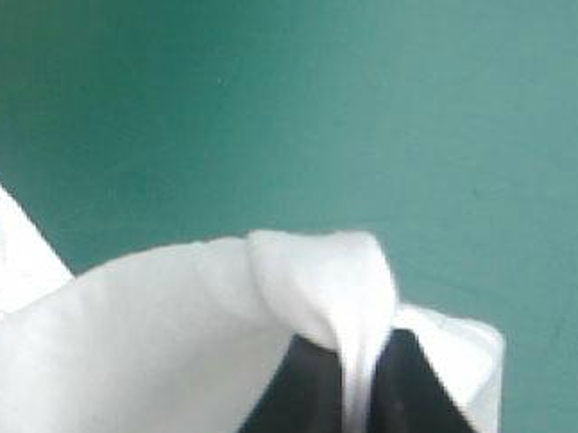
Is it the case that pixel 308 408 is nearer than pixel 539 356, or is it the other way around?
pixel 308 408

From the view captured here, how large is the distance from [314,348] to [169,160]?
0.22m

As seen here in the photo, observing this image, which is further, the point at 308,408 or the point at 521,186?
the point at 521,186

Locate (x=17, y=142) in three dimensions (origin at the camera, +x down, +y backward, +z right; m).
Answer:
(-0.028, -0.332, -0.100)

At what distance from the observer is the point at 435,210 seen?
1.032ft

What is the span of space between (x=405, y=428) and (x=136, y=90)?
0.26 meters

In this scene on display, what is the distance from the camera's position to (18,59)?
1.126 feet

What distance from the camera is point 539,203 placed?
0.31 m

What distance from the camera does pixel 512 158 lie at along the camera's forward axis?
319mm

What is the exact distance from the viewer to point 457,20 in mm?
339

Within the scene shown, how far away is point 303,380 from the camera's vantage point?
102 mm

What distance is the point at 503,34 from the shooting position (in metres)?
0.34

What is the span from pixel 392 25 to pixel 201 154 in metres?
0.09

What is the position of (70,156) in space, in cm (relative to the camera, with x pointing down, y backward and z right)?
(-2.2, -33.0, -8.0)

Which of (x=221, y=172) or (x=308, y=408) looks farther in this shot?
(x=221, y=172)

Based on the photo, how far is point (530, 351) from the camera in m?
0.30

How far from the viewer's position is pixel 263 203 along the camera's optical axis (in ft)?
1.05

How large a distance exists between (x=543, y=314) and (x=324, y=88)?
0.11 metres

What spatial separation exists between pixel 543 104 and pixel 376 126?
0.208 ft

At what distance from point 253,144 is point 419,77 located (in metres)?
0.07

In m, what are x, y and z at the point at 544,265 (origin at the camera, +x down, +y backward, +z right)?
(0.017, -0.306, 0.090)
